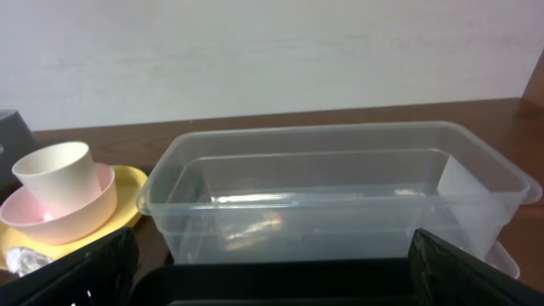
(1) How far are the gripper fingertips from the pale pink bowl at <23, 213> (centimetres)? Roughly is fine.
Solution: 35
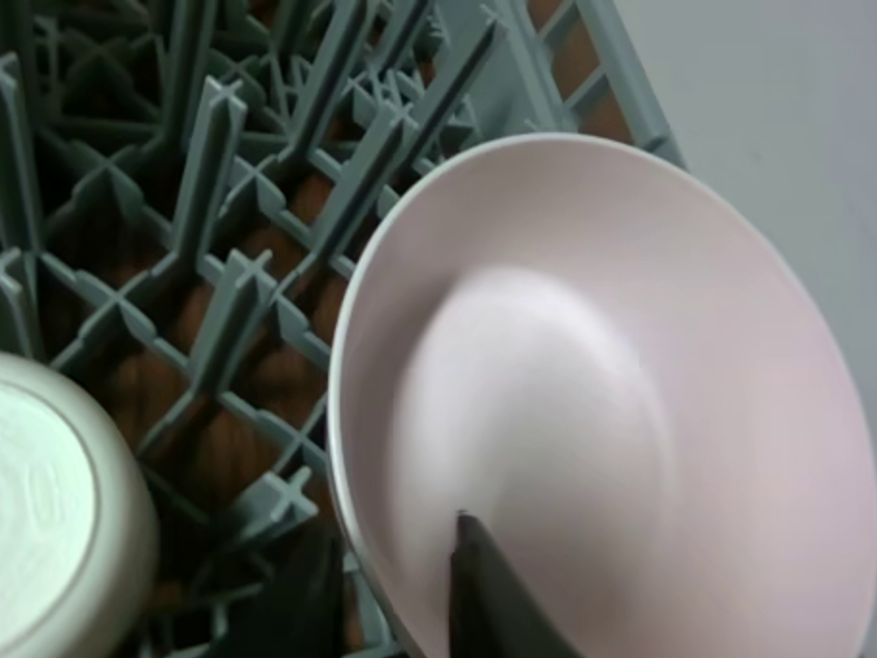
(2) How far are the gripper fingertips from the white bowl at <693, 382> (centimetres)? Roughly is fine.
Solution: 9
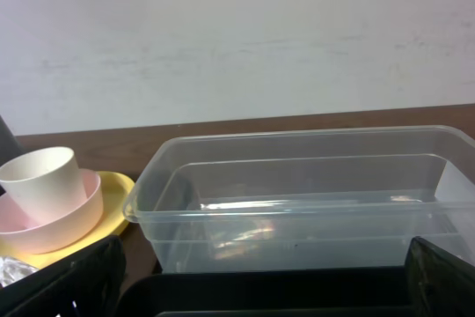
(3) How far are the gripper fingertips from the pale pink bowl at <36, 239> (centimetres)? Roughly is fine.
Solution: 31
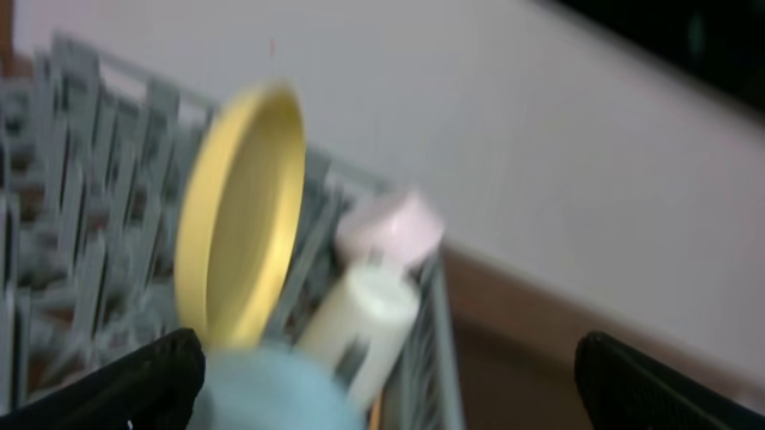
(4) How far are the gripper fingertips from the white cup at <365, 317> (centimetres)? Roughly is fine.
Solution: 17
